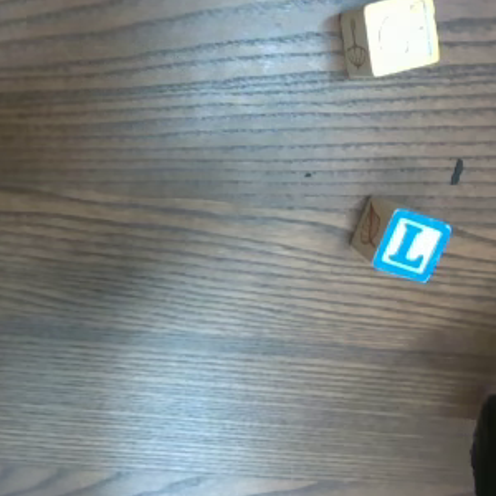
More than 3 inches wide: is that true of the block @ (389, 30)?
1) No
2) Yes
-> 1) No
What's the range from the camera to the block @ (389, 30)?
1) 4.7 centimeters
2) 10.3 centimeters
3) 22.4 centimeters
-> 3) 22.4 centimeters
